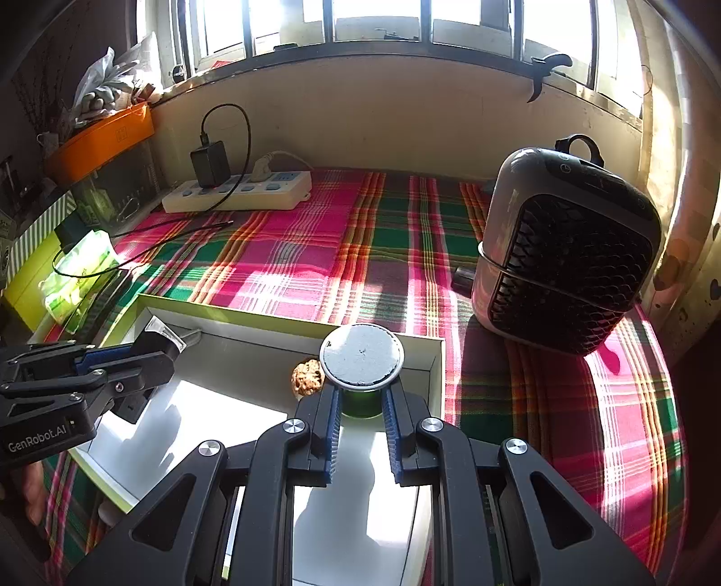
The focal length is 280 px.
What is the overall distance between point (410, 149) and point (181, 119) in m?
0.439

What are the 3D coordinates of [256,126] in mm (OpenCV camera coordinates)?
(-174, -299, 381)

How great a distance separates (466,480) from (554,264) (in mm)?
127

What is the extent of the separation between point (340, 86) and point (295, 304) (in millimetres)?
341

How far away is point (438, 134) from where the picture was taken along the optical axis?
0.349m

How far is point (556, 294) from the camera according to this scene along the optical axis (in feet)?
0.442

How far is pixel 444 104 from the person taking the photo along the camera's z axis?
313mm

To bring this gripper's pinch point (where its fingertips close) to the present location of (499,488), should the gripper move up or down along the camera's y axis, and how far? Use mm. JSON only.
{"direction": "down", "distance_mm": 18}

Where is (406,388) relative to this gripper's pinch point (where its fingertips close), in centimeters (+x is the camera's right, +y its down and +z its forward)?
(2.8, 1.6, 3.4)

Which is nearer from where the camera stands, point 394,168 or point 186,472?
point 186,472

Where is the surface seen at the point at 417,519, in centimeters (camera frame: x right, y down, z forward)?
(3.0, 11.1, 10.7)

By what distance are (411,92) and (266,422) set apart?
429 millimetres

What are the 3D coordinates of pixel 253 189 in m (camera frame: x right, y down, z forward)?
(-0.138, -0.148, 0.326)

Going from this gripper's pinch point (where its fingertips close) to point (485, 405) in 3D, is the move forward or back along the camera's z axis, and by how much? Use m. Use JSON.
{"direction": "forward", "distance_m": 0.024}

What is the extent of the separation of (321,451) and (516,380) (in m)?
0.149

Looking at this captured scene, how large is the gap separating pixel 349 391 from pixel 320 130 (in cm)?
41.8

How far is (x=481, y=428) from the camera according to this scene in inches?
5.67

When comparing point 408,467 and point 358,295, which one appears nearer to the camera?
point 408,467

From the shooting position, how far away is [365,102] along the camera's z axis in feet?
1.101

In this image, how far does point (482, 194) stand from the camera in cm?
35.5

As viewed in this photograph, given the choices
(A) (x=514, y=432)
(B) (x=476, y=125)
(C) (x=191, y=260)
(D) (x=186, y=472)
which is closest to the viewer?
(D) (x=186, y=472)

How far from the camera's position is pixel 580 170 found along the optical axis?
96 millimetres

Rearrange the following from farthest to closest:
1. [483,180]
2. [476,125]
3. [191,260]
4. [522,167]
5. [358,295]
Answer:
[483,180]
[476,125]
[191,260]
[358,295]
[522,167]

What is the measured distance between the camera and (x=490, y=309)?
0.554 feet

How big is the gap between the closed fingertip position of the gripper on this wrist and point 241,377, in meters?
0.091

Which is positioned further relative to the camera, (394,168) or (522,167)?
(394,168)

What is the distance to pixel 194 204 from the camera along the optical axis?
34.9cm
